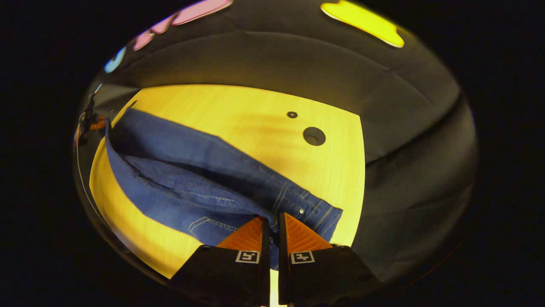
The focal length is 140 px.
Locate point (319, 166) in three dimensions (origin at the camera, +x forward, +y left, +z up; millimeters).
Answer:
(240, -86, -21)

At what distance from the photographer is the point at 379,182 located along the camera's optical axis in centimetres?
40.0

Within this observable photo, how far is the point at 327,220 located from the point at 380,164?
1.345 ft

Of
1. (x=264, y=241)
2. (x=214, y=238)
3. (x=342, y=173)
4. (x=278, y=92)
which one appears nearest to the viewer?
(x=264, y=241)

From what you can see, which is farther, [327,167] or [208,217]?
[327,167]

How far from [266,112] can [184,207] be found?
265mm

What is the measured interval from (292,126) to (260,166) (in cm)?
12.5

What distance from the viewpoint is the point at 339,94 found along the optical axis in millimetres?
254

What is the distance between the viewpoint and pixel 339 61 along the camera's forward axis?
170 millimetres

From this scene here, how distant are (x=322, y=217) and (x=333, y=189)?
64 mm

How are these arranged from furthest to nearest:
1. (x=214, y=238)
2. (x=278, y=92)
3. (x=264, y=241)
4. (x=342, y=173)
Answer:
(x=278, y=92)
(x=342, y=173)
(x=214, y=238)
(x=264, y=241)

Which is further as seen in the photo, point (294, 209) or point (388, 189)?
point (388, 189)

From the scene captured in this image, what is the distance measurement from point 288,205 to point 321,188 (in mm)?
71

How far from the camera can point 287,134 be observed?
10.64 inches

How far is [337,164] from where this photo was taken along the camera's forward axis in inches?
9.56

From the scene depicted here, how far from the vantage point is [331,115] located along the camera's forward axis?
0.977ft

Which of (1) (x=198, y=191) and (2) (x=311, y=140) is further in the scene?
(2) (x=311, y=140)

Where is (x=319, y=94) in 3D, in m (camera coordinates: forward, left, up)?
(0.283, -0.110, 0.171)

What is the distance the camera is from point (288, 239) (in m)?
0.083

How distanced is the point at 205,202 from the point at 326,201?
19.1 cm

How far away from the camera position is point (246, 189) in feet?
0.657

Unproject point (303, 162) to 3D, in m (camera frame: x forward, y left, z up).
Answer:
(0.244, -0.056, -0.011)

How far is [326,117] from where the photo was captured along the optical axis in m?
0.294
